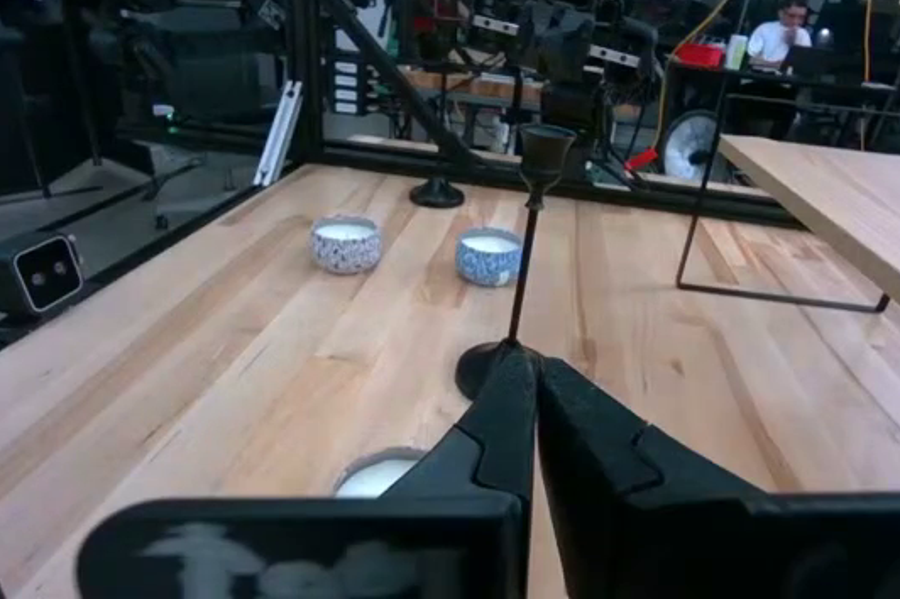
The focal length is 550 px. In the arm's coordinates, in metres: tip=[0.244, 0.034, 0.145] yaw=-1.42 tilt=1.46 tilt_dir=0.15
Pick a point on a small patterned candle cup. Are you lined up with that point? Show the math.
Small patterned candle cup: pixel (489, 246)
Where the gripper would land if it went straight down: below the picture
Offset right in the picture ≈ -0.008 m
Offset up in the picture ≈ 0.373 m
Picture right, in the arm's axes = (cos(yaw), sin(yaw)) = (cos(-1.42), sin(-1.42)) = (0.150, -0.989)
Picture up, in the arm's axes = (-sin(yaw), cos(yaw)) = (0.989, 0.150)
Move = offset right * picture right + offset up * picture up = -0.008 * (0.150, -0.989) + 0.373 * (0.989, 0.150) = (0.368, 0.064) m
Target = tip + move = (0.244, 0.034) + (0.368, 0.064) = (0.612, 0.098) m
Length of the move = sqrt(0.368^2 + 0.064^2) = 0.374 m
Lined up (within 0.02 m)? 0.374 >= 0.02, so no
